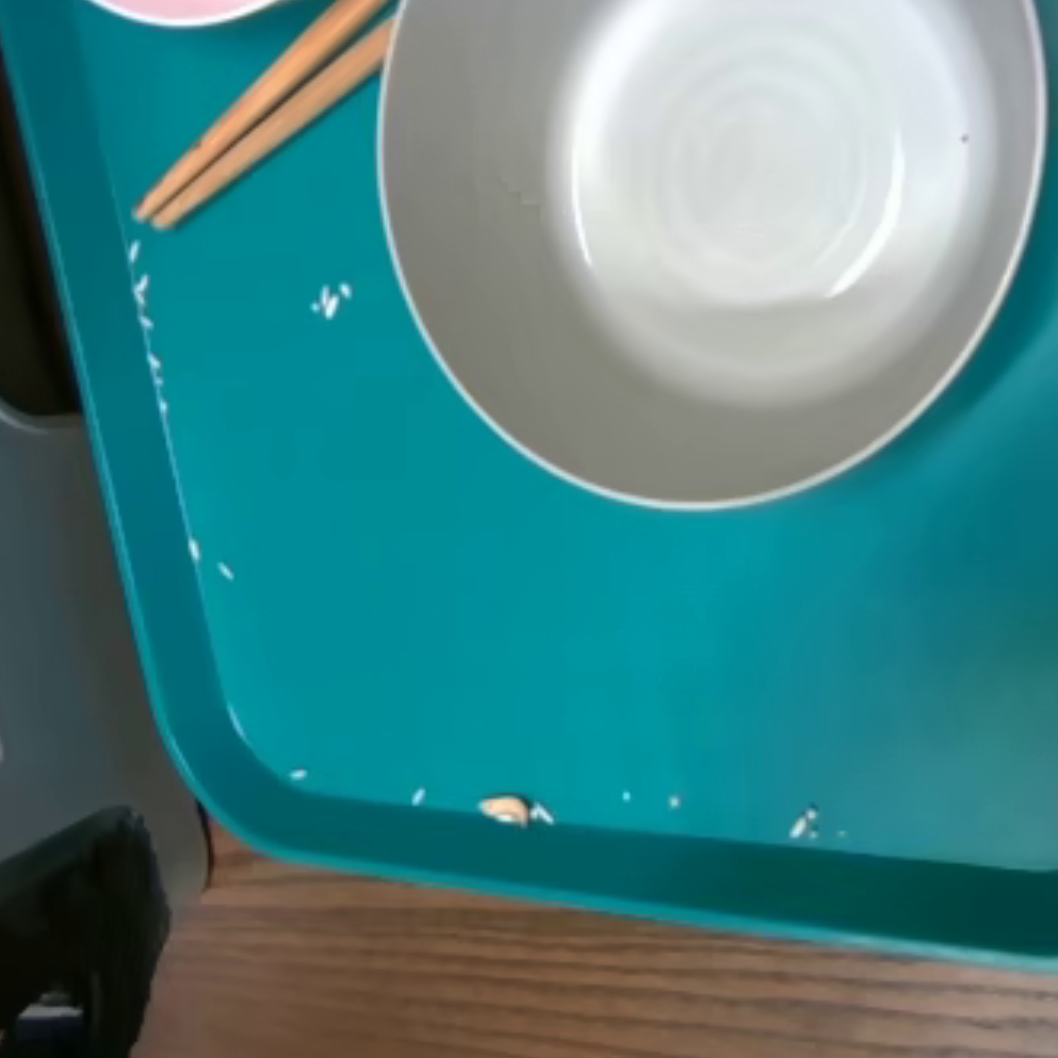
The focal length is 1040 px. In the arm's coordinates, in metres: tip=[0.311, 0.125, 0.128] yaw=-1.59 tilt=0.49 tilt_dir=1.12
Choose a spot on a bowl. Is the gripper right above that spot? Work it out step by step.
Bowl: at (714, 110)
Spot straight below the gripper: (938, 527)
Error right in the picture ≈ -0.051 m
Error up in the picture ≈ 0.082 m
Picture right, in the arm's axes = (cos(yaw), sin(yaw)) = (cos(-1.59), sin(-1.59)) = (-0.019, -1.000)
Picture up, in the arm's axes = (-sin(yaw), cos(yaw)) = (1.000, -0.019)
Move = error right · picture right + error up · picture up = -0.051 · (-0.019, -1.000) + 0.082 · (1.000, -0.019) = (0.083, 0.049) m
Target = tip + move = (0.311, 0.125) + (0.083, 0.049) = (0.394, 0.174) m
Distance to move = √(0.083² + 0.049²) = 0.096 m
Lined up (within 0.02 m)? 0.096 ≥ 0.02, so no
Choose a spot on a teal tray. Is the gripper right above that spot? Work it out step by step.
Teal tray: at (950, 650)
Spot straight below the gripper: (938, 527)
Error right in the picture ≈ 0.004 m
Error up in the picture ≈ -0.026 m
Picture right, in the arm's axes = (cos(yaw), sin(yaw)) = (cos(-1.59), sin(-1.59)) = (-0.019, -1.000)
Picture up, in the arm's axes = (-sin(yaw), cos(yaw)) = (1.000, -0.019)
Move = error right · picture right + error up · picture up = 0.004 · (-0.019, -1.000) + (-0.026) · (1.000, -0.019) = (-0.026, -0.004) m
Target = tip + move = (0.311, 0.125) + (-0.026, -0.004) = (0.285, 0.121) m
Distance to move = √((-0.026)² + (-0.004)²) = 0.026 m
Lined up (within 0.02 m)? 0.026 ≥ 0.02, so no
